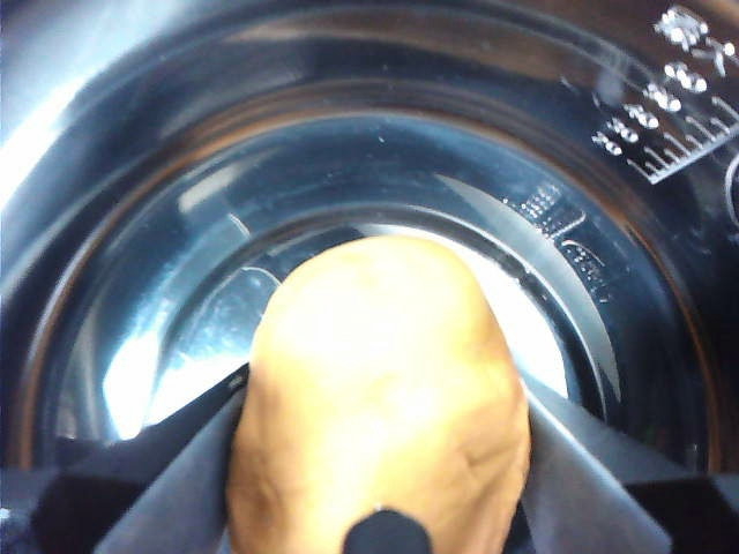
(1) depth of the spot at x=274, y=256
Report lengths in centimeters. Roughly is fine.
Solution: 17
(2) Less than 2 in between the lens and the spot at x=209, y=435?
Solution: No.
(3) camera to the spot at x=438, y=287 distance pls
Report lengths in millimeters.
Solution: 95
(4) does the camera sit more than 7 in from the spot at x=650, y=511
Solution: No.
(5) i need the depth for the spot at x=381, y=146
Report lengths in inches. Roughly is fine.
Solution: 6
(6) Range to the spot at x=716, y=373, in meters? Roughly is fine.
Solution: 0.14
